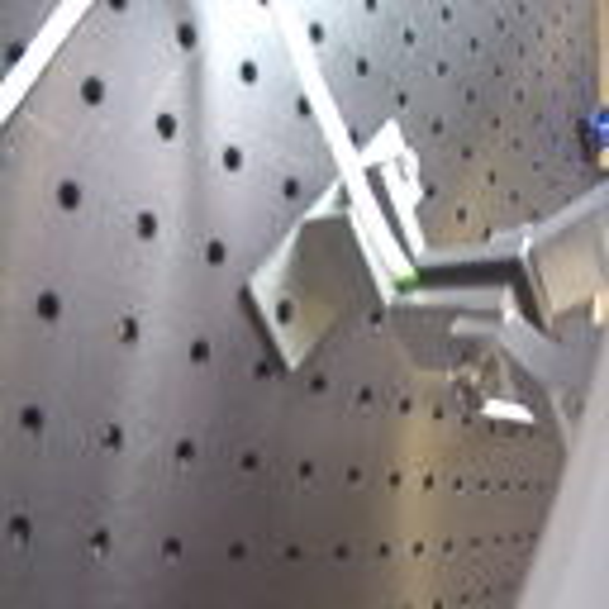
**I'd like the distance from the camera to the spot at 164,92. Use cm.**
roughly 14.8 centimetres

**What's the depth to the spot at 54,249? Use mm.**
roughly 130 millimetres

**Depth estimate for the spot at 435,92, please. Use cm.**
roughly 22.7 centimetres

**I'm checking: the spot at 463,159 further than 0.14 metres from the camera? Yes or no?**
yes

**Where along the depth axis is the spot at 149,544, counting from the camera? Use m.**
roughly 0.148 metres

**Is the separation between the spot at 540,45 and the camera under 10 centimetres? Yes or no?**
no

